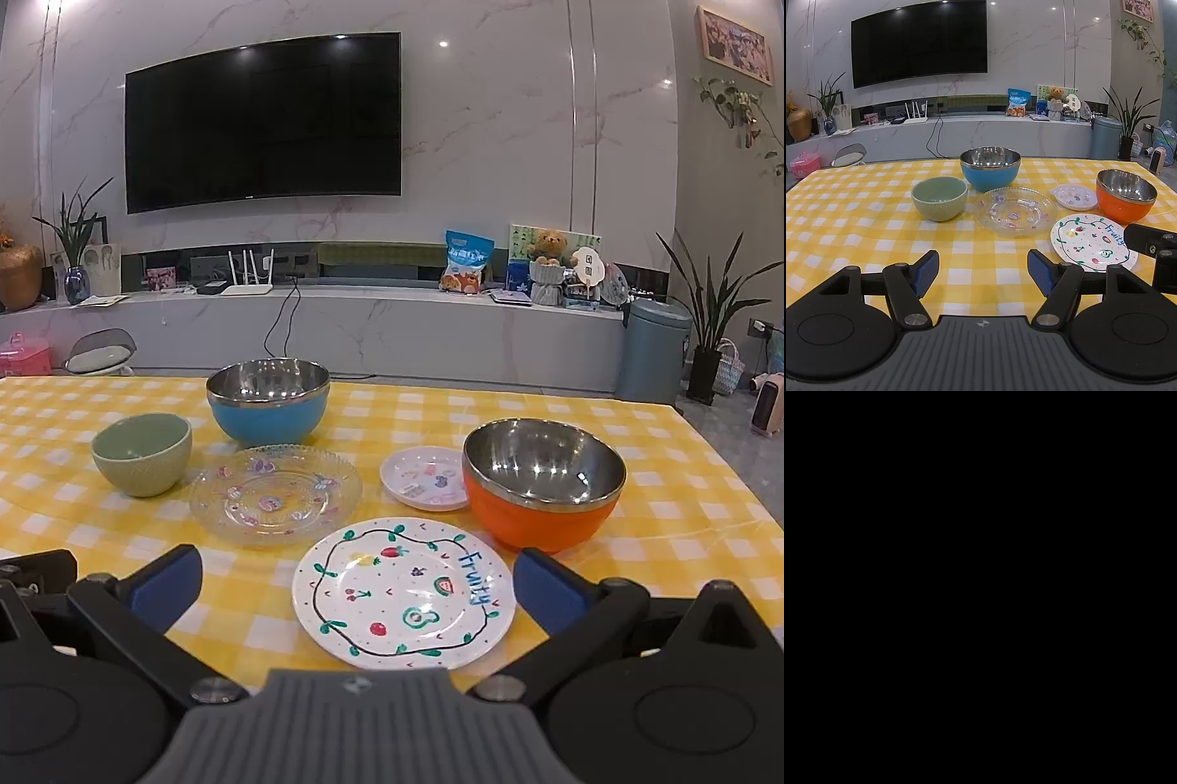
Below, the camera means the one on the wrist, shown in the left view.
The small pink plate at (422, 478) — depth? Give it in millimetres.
around 428 mm

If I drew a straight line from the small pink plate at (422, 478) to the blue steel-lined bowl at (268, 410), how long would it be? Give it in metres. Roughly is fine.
around 0.15 m

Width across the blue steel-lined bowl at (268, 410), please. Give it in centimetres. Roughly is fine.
around 11 cm

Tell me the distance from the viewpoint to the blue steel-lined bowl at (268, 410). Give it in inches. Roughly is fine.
around 17 in

